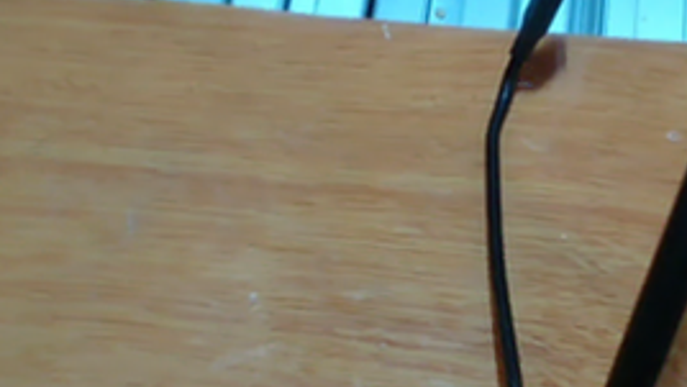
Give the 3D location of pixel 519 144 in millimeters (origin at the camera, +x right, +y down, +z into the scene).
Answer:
(52, -14, 346)

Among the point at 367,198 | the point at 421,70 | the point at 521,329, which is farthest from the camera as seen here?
the point at 421,70

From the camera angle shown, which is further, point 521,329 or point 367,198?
point 367,198

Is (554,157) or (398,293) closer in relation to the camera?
(398,293)

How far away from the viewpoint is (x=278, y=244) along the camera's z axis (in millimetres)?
331

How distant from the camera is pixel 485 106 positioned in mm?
354

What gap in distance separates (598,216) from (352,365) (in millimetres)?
84

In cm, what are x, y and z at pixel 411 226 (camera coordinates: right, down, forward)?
(1.9, 1.0, 33.2)

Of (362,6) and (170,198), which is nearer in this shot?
(170,198)

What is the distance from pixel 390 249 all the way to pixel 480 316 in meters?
0.032

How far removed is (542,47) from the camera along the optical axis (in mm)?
364

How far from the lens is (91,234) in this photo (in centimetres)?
33.5

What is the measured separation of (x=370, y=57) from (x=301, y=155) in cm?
4.2

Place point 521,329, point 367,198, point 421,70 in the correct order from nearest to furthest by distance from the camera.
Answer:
point 521,329 < point 367,198 < point 421,70

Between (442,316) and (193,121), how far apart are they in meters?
0.099

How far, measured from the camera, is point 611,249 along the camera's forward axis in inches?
12.81

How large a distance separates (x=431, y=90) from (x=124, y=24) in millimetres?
101

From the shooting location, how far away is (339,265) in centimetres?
32.6

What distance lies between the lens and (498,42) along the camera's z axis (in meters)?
0.367

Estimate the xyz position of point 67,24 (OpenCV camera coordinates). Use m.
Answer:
(-0.088, -0.054, 0.377)

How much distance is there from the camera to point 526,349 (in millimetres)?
310

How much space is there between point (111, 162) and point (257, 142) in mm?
44

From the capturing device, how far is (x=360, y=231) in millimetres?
332
